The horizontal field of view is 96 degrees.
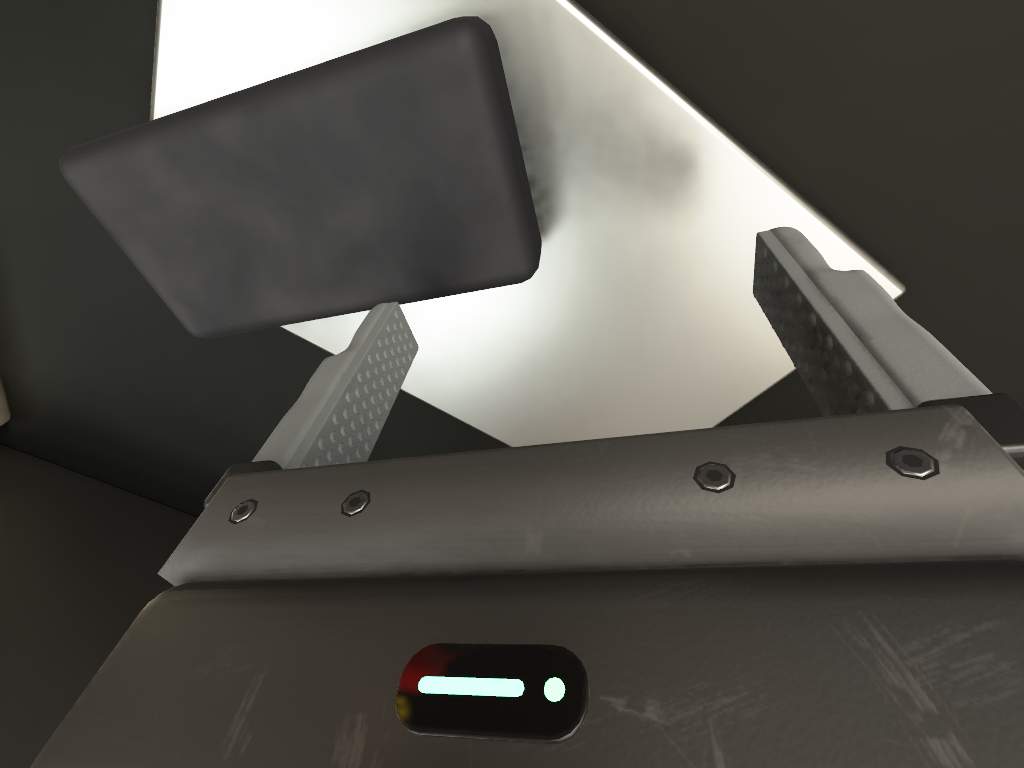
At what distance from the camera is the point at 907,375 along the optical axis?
0.251 ft

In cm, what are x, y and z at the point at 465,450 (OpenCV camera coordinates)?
(-3.0, 4.2, 29.5)

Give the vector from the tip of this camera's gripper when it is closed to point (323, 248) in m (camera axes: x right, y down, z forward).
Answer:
(-0.085, -0.021, 0.017)

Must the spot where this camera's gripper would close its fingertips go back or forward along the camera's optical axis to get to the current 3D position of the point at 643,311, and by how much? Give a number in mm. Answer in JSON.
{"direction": "forward", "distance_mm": 52}

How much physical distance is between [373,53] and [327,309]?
3.55 inches

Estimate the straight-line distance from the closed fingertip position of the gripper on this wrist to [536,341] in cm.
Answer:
6.9

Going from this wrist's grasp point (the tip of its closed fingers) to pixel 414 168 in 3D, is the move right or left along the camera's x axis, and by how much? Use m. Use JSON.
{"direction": "left", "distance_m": 0.048}

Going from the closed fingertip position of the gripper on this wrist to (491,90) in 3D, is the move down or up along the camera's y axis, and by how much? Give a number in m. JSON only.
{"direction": "up", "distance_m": 0.056}

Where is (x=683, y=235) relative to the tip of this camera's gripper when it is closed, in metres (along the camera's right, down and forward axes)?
(0.049, -0.029, 0.029)

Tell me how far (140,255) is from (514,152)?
14.9 cm

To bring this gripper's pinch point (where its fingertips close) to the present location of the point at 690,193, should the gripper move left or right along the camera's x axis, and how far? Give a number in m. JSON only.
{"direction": "right", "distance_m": 0.048}

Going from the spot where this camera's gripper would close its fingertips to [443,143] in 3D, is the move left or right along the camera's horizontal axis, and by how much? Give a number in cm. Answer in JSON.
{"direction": "left", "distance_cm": 3.8}

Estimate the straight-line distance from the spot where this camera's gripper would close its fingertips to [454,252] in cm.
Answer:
4.3

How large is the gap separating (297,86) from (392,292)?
0.223ft

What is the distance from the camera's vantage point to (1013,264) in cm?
18.4

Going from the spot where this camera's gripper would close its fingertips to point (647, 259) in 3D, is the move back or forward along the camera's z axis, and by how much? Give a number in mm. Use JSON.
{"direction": "forward", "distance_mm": 37}

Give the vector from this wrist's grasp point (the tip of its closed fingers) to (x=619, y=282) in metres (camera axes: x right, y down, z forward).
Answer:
(0.028, -0.014, 0.044)

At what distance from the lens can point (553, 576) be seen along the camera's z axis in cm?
5.3

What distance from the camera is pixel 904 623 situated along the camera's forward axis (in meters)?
0.040

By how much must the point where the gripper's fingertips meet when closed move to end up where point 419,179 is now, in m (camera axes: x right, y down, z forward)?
(-0.047, -0.037, -0.002)
